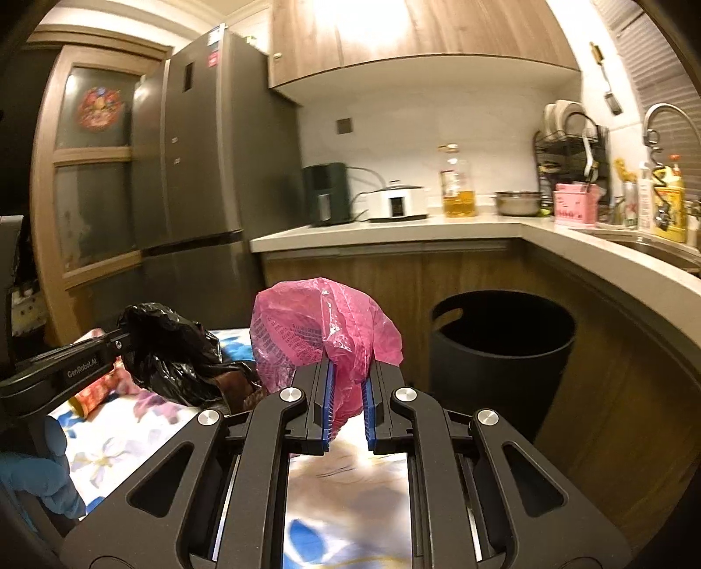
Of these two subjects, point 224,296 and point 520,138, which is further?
point 520,138

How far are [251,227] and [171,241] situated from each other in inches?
15.34

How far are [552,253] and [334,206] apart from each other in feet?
3.034

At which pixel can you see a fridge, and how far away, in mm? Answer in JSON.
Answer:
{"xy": [197, 175], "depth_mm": 850}

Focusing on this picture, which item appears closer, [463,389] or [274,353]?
[274,353]

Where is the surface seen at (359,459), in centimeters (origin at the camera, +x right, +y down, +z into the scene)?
(1.3, 18.0, 22.1)

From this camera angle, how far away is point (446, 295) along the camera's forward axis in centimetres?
86.6

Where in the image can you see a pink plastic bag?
[316, 333]

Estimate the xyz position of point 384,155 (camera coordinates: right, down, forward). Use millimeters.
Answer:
(197, -650, 1297)

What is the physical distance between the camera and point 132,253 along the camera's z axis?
108.9 centimetres

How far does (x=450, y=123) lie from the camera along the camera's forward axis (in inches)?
45.34

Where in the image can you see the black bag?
(175, 363)

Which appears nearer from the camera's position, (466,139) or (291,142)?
(466,139)

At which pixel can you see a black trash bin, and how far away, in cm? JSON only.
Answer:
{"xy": [500, 346], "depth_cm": 42.3}

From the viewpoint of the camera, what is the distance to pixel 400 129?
123.4 cm

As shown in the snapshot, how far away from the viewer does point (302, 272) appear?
0.992 meters

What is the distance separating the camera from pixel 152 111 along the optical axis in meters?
0.833

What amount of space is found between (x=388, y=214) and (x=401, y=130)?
56.1 cm

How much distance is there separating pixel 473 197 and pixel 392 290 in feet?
1.923

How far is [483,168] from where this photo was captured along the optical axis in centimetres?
117.2

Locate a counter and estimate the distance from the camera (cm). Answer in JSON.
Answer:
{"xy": [394, 228], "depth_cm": 84.0}

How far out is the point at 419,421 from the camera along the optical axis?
66 mm
